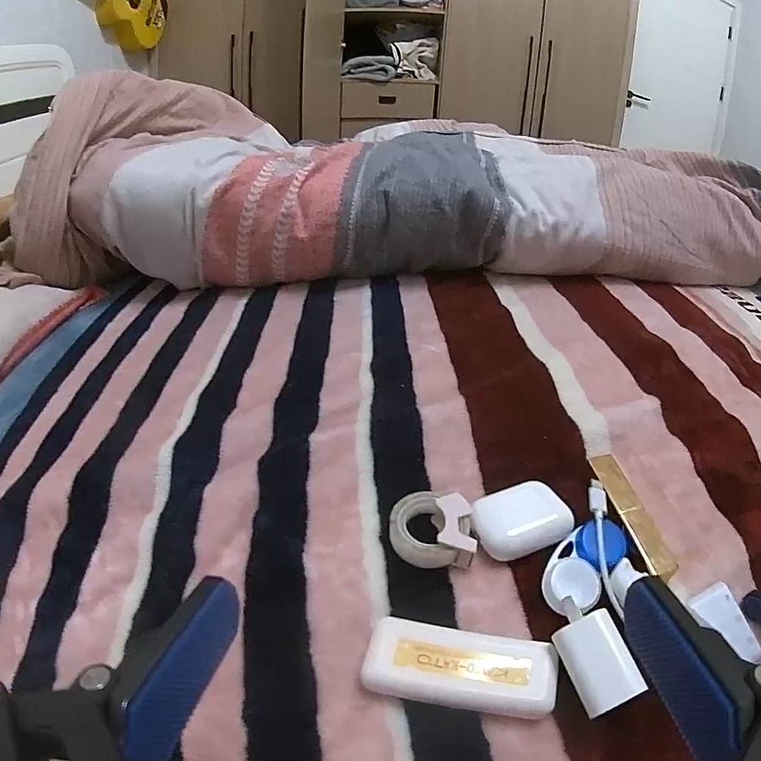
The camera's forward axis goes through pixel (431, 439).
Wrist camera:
Operator: Give the 3D coordinates of the tape roll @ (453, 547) relative to the camera origin, in inches, with the axis convention x right, y down, z forward.
Robot: (0.4, 2.0, 8.8)
